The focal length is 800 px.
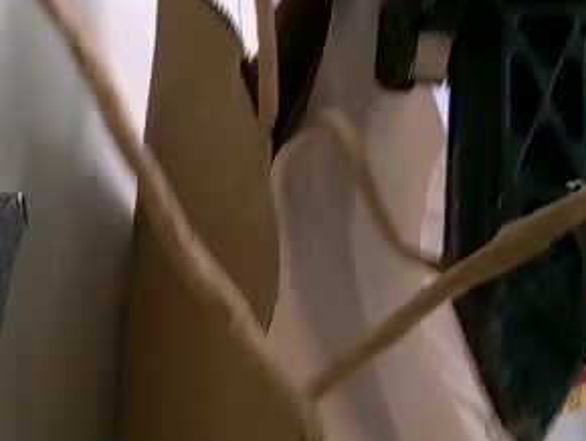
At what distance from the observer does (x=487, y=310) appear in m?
0.132

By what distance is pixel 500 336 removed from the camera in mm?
132

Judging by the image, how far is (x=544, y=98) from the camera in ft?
0.452

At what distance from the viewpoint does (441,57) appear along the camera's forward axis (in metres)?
0.153

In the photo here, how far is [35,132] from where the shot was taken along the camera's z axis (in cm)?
19.1

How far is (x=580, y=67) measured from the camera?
140mm

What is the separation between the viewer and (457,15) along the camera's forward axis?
0.469 feet

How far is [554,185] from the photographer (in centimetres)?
13.7
